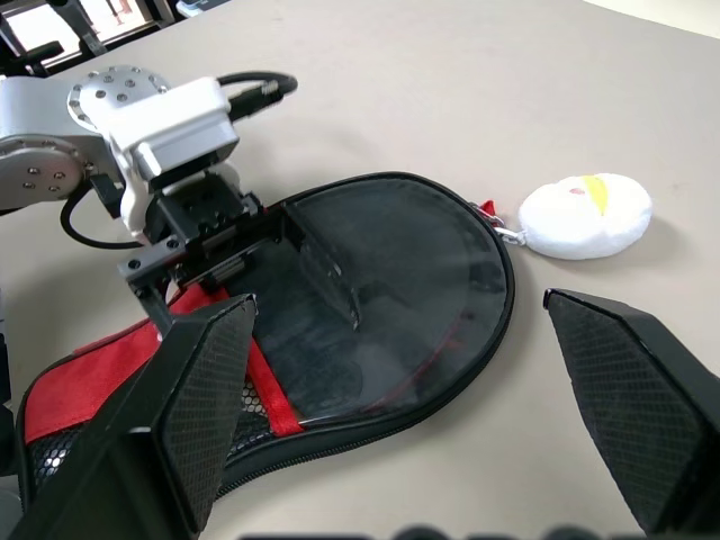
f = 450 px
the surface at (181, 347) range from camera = 2.9in
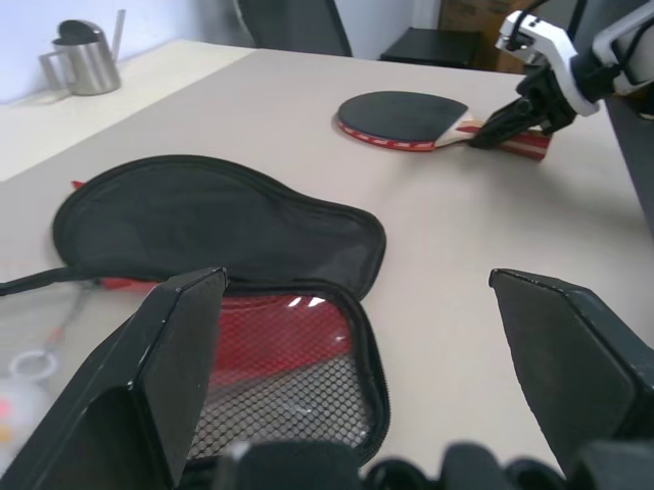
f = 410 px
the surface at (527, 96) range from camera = 15.8in
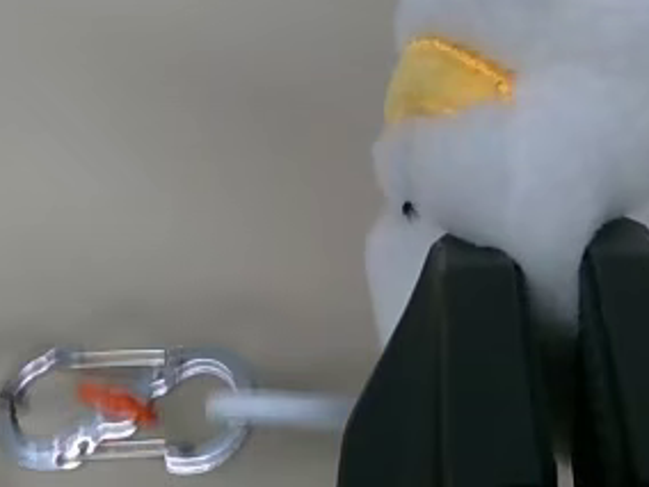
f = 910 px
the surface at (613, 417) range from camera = 2.5in
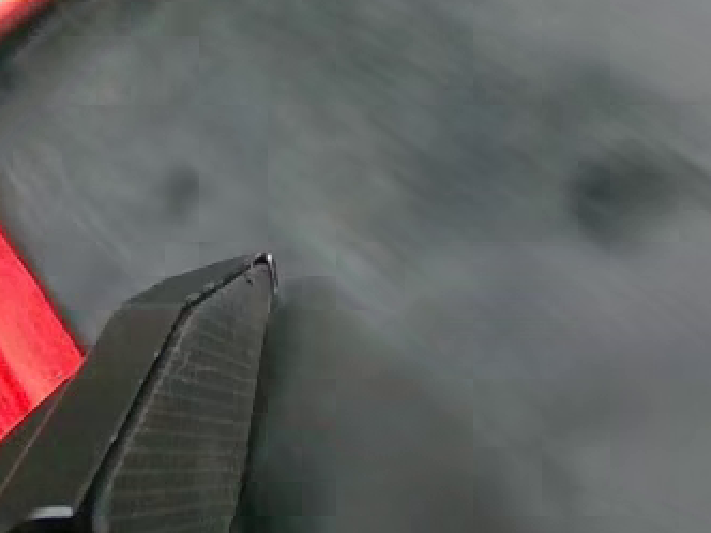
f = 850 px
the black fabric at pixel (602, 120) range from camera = 4.5in
